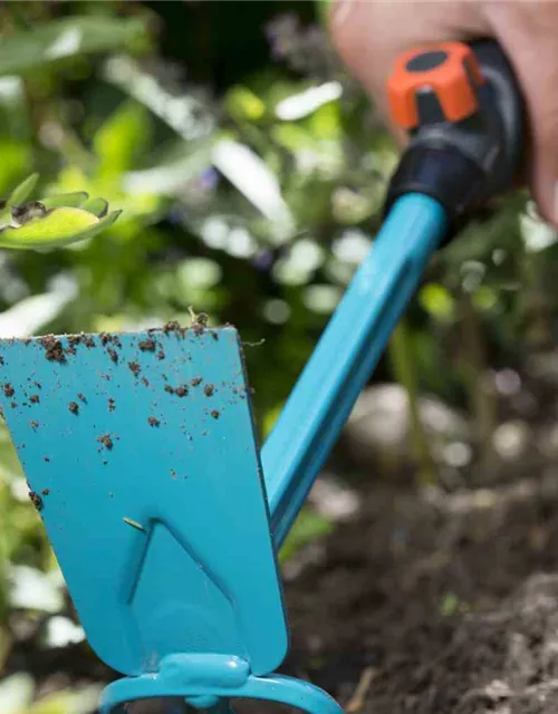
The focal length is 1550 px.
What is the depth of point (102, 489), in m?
0.47
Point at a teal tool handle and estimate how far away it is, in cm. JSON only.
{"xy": [417, 221], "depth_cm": 54.9}
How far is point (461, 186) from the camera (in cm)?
56.2
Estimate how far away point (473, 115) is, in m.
0.57
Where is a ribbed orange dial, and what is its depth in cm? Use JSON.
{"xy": [435, 79], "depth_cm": 55.6}
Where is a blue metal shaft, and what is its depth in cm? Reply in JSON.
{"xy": [348, 355], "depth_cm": 50.0}
